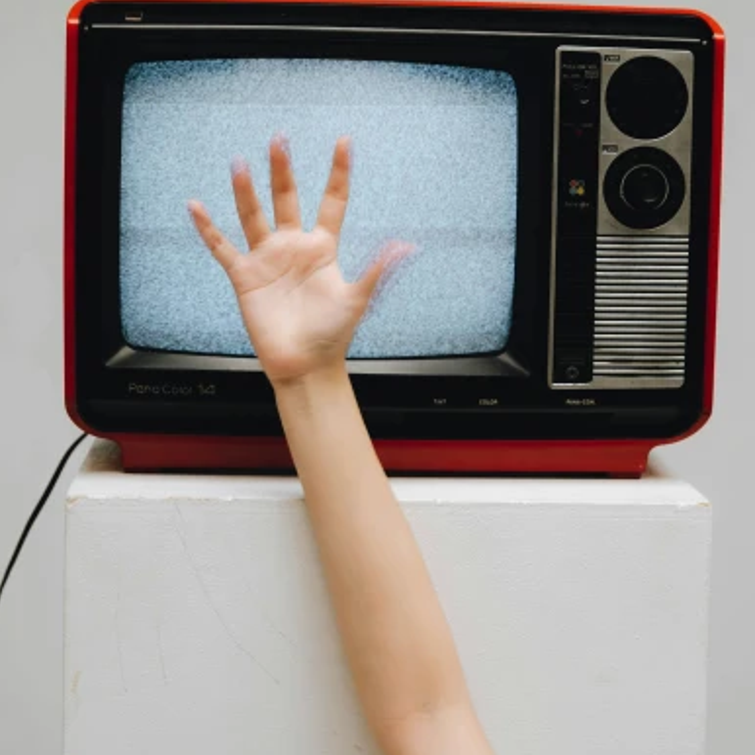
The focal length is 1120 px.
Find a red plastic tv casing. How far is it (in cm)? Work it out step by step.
Position in the image: (392, 446)
Opposite edges: (63, 294), (714, 329)
Span in the image = sqrt((714 - 63)^2 + (329 - 294)^2) = 652 px
Physical span: about 48.0 cm
Distance from the camera = focal length * physical span / span in the image = 1120 * 48.0 / 652 = 82.5 cm
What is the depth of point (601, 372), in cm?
80.4
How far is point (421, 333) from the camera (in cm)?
82.3
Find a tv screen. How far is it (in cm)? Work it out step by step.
Position in the image: (390, 192)
Opposite edges: (124, 184), (515, 204)
Span in the image = sqrt((515 - 124)^2 + (204 - 184)^2) = 392 px
Physical span: about 28.4 cm
Distance from the camera = focal length * physical span / span in the image = 1120 * 28.4 / 392 = 81.1 cm
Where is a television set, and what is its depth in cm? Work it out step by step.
Position in the image: (446, 173)
Opposite edges: (65, 208), (716, 243)
Span in the image = sqrt((716 - 65)^2 + (243 - 208)^2) = 652 px
Physical span: about 46.6 cm
Distance from the camera = focal length * physical span / span in the image = 1120 * 46.6 / 652 = 80.0 cm
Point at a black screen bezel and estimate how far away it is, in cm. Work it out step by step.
Position in the image: (378, 384)
Opposite edges: (79, 202), (707, 243)
Span in the image = sqrt((707 - 79)^2 + (243 - 202)^2) = 629 px
Physical span: about 44.1 cm
Distance from the camera = focal length * physical span / span in the image = 1120 * 44.1 / 629 = 78.5 cm
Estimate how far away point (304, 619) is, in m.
0.741
